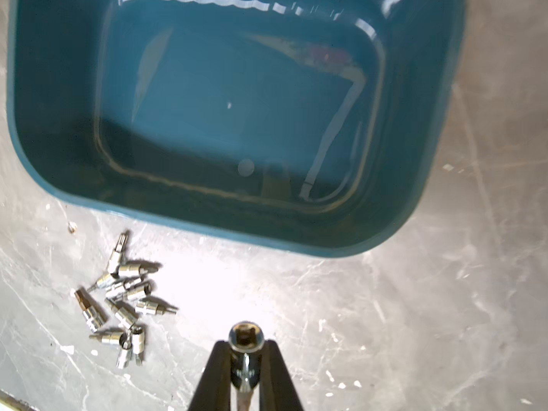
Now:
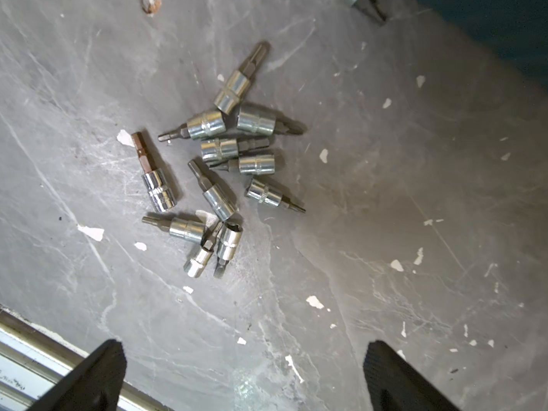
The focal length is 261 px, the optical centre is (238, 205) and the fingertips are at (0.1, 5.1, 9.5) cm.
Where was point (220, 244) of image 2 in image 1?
[131, 344]
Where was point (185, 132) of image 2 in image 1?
[97, 285]
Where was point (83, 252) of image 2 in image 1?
[65, 362]
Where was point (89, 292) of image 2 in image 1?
[73, 388]
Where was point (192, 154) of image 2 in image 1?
[104, 295]
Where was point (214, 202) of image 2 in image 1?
[121, 319]
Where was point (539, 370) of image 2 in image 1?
[416, 402]
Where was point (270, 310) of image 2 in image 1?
[181, 382]
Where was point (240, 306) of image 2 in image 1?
[162, 383]
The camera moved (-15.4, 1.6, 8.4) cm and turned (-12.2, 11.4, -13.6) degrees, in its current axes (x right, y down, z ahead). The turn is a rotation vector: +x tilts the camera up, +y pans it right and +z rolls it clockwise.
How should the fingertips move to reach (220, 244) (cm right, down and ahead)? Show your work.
Match in image 1: (131, 344)
Lens distortion: small
With the camera's turn undone = (131, 344) rotated by (12.2, -11.4, 13.6) degrees = (50, 256)
Parallax in x = 50 - 220 = -170 px
Pixels from centre = 50 - 238 = -188 px
Depth = (focal length * move right - pixels from centre * move ahead) / parallax = (261 * (-15.4) - (-188) * 8.4) / (-170) = (-4019.4 - (-1579.2)) / (-170) = -2440.2 / (-170) = 14.4 cm
Right of the camera = (x - centre x) * depth / focal length = (220 - 238) * 14.4 / 261 = -1.0 cm
Down from the camera = (y - centre y) * depth / focal length = (244 - 205) * 14.4 / 261 = 2.2 cm
Offset = (right, down, depth) - fingertips = (-1.0, 2.2, 14.4) - (0.1, 5.1, 9.5) = (-1.1, -2.9, 4.9) cm
Would closing now pinch that exact spot? no
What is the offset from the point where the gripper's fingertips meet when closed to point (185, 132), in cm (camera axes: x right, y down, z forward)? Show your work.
Match in image 1: (97, 285)
Lens distortion: small
With the camera's turn undone = (97, 285) rotated by (12.2, -11.4, 13.6) degrees = (16, 189)
Parallax in x = 16 - 185 = -169 px
Pixels from centre = 16 - 238 = -222 px
Depth = (focal length * move right - pixels from centre * move ahead) / parallax = (261 * (-15.4) - (-222) * 8.4) / (-169) = (-4019.4 - (-1864.8)) / (-169) = -2154.6 / (-169) = 12.7 cm
Right of the camera: about -2.6 cm
Down from the camera: about -3.3 cm
Offset = (right, down, depth) - fingertips = (-2.6, -3.3, 12.7) - (0.1, 5.1, 9.5) = (-2.7, -8.4, 3.2) cm
Would closing now pinch that exact spot? no
